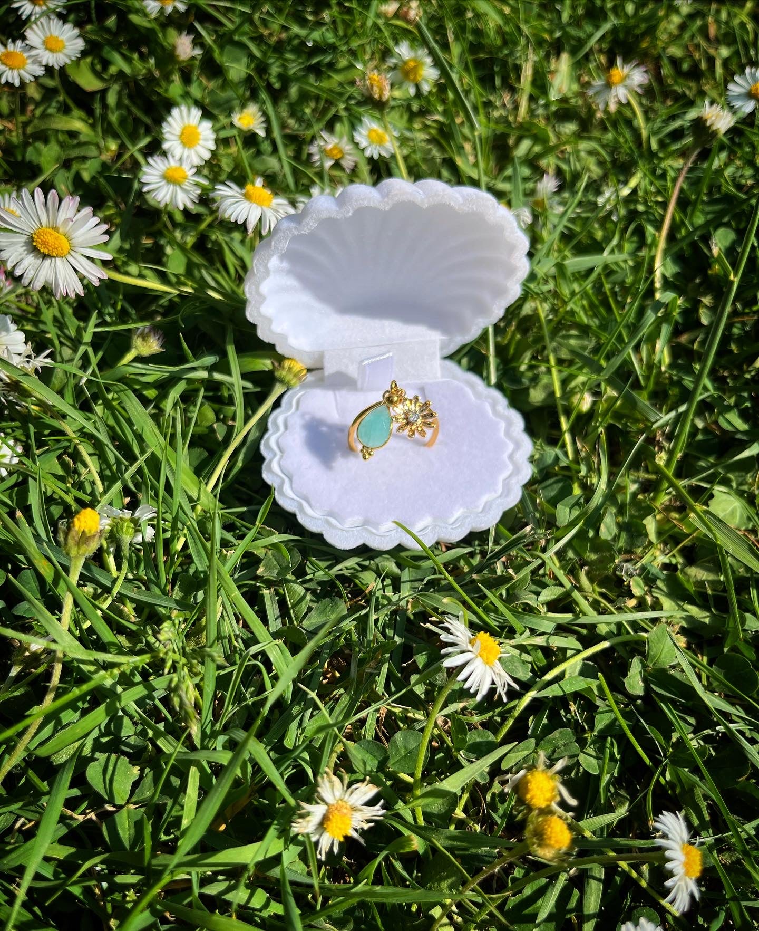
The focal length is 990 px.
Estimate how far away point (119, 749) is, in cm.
19.8
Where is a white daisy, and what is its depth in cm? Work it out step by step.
Pixel: (679, 859)
Opposite edges: (671, 812), (687, 909)
Size in pixels = √((687 − 671)² + (909 − 812)²) = 98 px
Real size ≈ 1.8 cm
Distance = focal length × real size / size in pixels = 990 × 1.8 / 98 = 18.2 cm
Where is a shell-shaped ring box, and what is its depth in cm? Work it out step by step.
Pixel: (379, 333)
Opposite edges: (385, 182), (393, 546)
Size in pixels = √((393 − 385)² + (546 − 182)²) = 364 px
Real size ≈ 8.6 cm
Distance = focal length × real size / size in pixels = 990 × 8.6 / 364 = 23.4 cm
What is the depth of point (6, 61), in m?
0.261
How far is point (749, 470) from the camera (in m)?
0.250
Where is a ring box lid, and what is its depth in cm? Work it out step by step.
Pixel: (387, 268)
Opposite edges: (247, 296), (526, 243)
Size in pixels = √((526 − 247)² + (296 − 243)²) = 284 px
Real size ≈ 6.6 cm
Distance = focal length × real size / size in pixels = 990 × 6.6 / 284 = 23.0 cm
